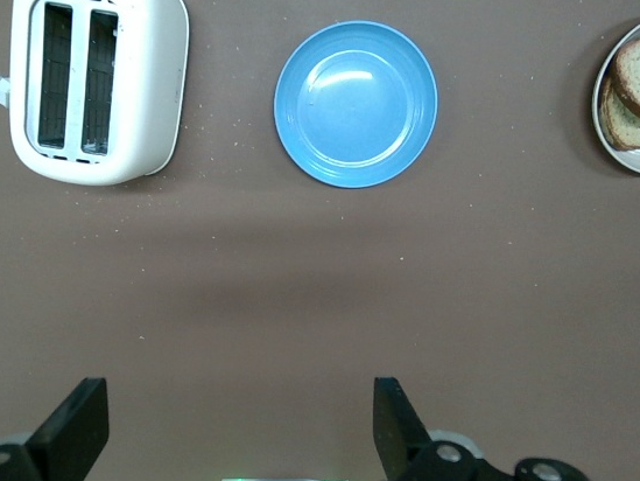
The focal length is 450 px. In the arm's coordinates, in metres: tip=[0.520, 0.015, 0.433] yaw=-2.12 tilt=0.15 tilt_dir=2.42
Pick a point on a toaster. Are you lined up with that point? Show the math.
Toaster: at (95, 61)
Where the gripper would land: (271, 185)
Offset right in the image ≈ -0.161 m
Offset up in the image ≈ 0.145 m
Image right, in the arm's axes = (cos(yaw), sin(yaw)) = (cos(-2.12), sin(-2.12)) = (-0.522, -0.853)
Image up, in the arm's axes = (-sin(yaw), cos(yaw)) = (0.853, -0.522)
Move = offset right · image right + offset up · image up = -0.161 · (-0.522, -0.853) + 0.145 · (0.853, -0.522) = (0.208, 0.062) m
Target = tip + move = (0.520, 0.015) + (0.208, 0.062) = (0.728, 0.077) m
Length of the move = √(0.208² + 0.062²) = 0.217 m
Lined up (within 0.02 m)? 0.217 ≥ 0.02, so no
